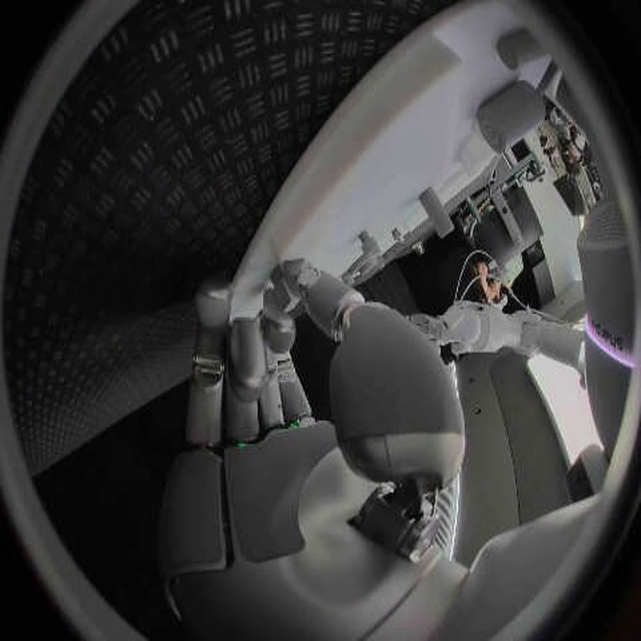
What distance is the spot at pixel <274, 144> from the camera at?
~5.4 centimeters
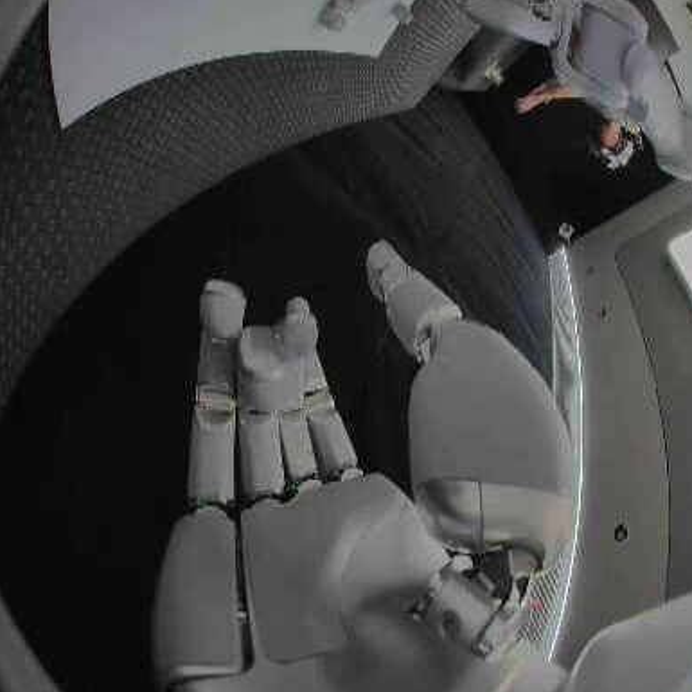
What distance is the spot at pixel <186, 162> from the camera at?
~19.0 centimeters
